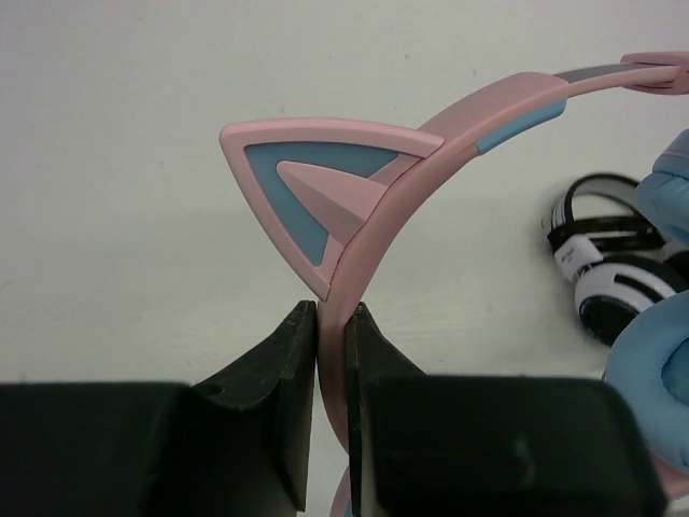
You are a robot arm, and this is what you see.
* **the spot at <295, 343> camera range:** 10.4 centimeters
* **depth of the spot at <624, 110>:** 55.2 centimeters
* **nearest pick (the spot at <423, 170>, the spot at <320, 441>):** The spot at <423, 170>
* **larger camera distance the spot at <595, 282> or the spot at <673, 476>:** The spot at <595, 282>
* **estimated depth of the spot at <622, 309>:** 37.1 centimeters
